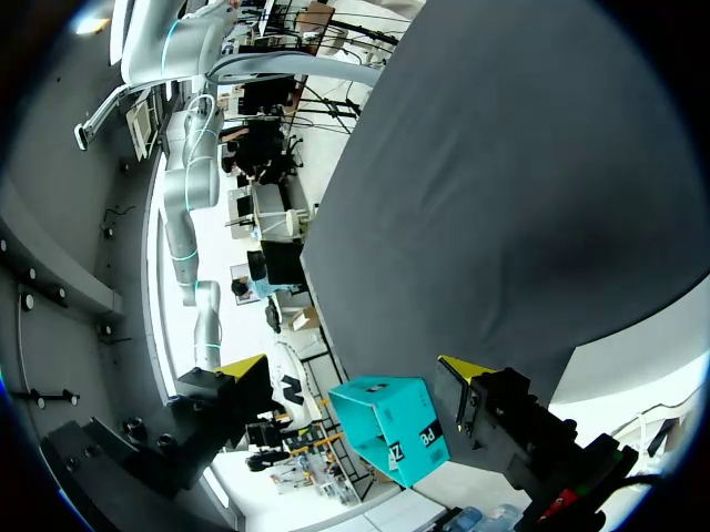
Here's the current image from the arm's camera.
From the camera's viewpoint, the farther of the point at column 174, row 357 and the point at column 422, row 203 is the point at column 174, row 357.
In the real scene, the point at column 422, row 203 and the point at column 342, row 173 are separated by 1.1 feet, point to point.
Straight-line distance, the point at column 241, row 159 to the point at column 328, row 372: 11.2 feet.
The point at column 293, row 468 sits 7.9 feet from the camera.
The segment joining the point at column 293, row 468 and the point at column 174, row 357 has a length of 7.6 feet.
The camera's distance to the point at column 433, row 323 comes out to 1.6 feet.
